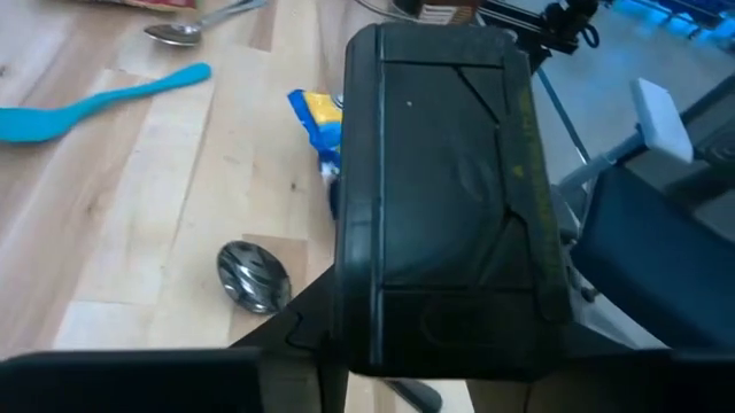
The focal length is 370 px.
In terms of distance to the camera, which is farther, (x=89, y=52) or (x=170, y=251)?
(x=89, y=52)

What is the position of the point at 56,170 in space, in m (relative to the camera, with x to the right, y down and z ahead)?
(-0.212, -0.027, 0.249)

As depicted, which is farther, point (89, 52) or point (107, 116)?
point (89, 52)

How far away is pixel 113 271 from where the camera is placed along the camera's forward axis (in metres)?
0.224

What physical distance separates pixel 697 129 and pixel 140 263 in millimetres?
1255

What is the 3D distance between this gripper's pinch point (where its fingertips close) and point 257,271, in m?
0.148

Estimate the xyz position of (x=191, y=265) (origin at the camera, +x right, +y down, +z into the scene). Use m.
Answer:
(-0.117, 0.036, 0.242)

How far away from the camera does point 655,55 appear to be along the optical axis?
3732 millimetres

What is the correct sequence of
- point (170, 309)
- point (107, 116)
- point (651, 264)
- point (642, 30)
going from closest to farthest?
1. point (170, 309)
2. point (107, 116)
3. point (651, 264)
4. point (642, 30)

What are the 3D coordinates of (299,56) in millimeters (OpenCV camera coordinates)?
(-78, -169, 408)

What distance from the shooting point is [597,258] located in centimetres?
87.1

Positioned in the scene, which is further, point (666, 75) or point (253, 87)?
point (666, 75)

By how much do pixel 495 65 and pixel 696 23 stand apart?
5.781 m

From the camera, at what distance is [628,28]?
4.016 meters

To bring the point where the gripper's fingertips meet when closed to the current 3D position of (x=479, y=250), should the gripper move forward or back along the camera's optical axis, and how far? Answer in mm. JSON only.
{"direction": "back", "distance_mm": 60}

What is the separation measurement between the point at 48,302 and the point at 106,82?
190 millimetres

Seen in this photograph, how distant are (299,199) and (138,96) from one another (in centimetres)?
15.9

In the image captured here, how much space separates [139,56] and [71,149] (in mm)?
119

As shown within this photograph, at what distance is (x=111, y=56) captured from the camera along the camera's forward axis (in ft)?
1.056

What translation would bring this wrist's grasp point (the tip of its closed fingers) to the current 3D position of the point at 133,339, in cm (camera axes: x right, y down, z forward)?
(-14.3, 5.4, 9.8)

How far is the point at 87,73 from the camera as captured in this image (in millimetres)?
303

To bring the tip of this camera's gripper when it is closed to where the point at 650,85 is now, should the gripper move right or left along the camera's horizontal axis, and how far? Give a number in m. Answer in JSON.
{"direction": "right", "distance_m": 0.638}

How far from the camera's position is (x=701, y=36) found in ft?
13.849

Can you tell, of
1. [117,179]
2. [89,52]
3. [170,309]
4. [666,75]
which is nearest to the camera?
[170,309]

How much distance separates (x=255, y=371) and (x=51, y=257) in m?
0.256

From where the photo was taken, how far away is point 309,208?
0.297 meters

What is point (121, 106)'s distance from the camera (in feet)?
0.969
